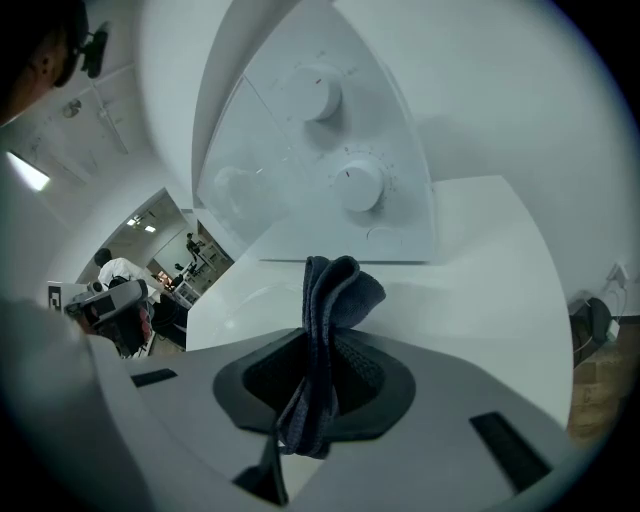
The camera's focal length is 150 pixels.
**which is deeper the plate at 250,299 or the spot at pixel 283,140**
plate at 250,299

**Please report the distance between the lens and the spot at pixel 196,166. Measure in inches. Number only.**
39.4

**How far away does the spot at pixel 203,195 sit from the point where this was shot? Measure in inches. Number only.**
12.0

**Given the spot at pixel 249,231 and the spot at pixel 243,132, return the one closer to the camera.**
spot at pixel 243,132

